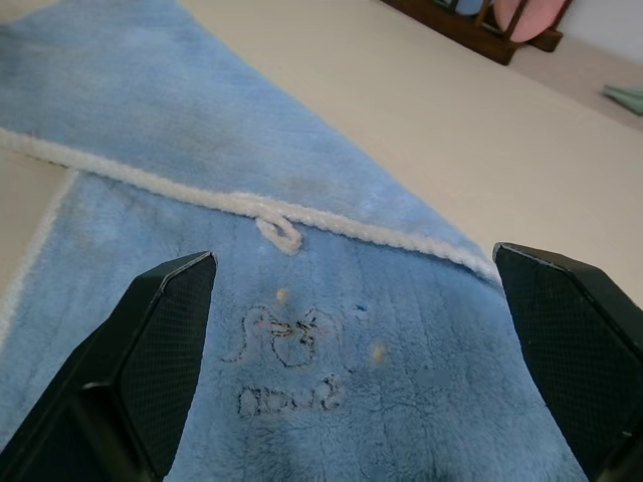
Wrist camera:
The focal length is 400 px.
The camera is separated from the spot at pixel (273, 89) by 28 cm.
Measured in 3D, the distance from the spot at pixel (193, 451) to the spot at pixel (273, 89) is 23 cm.
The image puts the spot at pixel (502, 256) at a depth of 10 cm.
